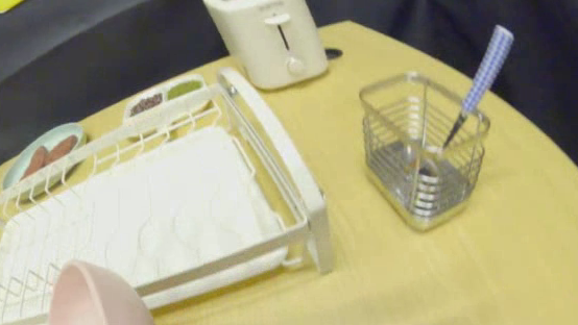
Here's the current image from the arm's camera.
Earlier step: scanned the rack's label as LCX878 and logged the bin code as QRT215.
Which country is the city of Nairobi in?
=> Kenya
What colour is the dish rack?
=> White
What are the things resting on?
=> They are on a yellowish wood-look tabletop.
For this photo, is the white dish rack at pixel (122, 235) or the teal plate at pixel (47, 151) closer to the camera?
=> white dish rack
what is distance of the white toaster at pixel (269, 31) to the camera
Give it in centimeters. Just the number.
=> 43.6
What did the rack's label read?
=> The rack's label read LCX878.
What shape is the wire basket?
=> It is a box shape with an open top.
